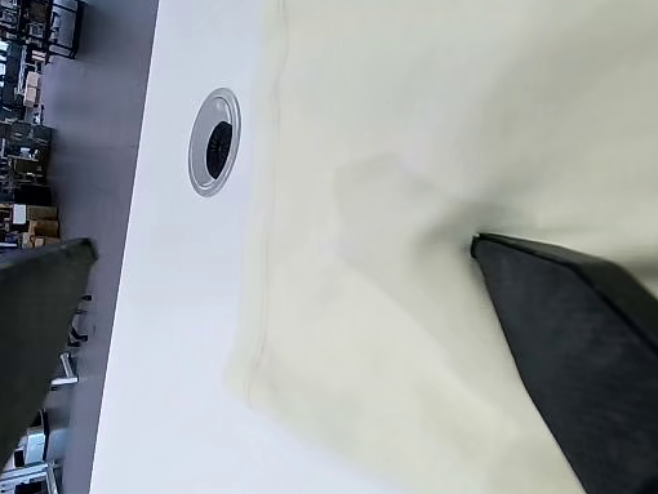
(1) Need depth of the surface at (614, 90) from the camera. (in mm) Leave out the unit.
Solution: 84
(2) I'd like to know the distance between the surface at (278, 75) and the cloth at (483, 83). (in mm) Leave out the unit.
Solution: 116
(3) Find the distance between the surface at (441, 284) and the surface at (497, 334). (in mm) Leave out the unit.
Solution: 18
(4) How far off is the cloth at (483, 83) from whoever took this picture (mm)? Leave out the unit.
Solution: 102
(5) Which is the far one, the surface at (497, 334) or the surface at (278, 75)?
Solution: surface at (278, 75)
